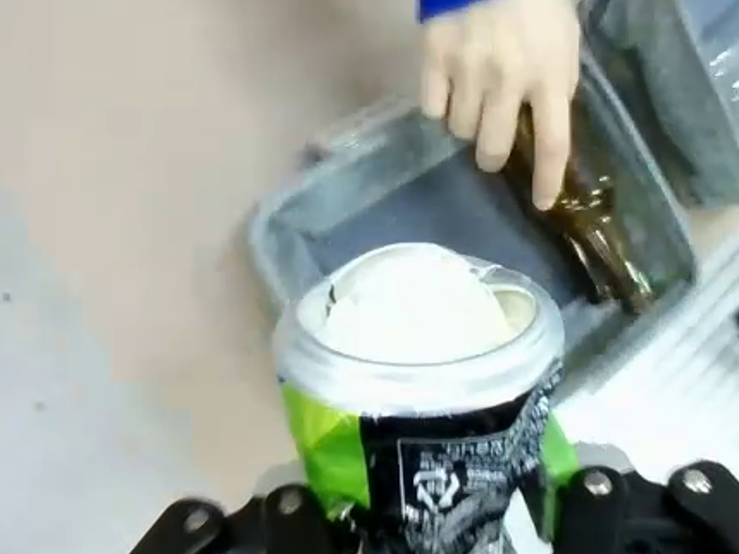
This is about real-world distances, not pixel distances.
Euclidean distance pixel x=183, y=59 to pixel x=150, y=288: 169 mm.
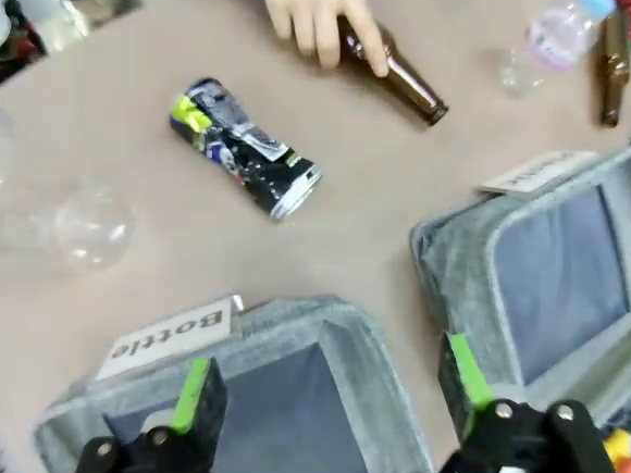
Euclidean distance pixel x=591, y=331 to pixel x=522, y=20: 384 mm.
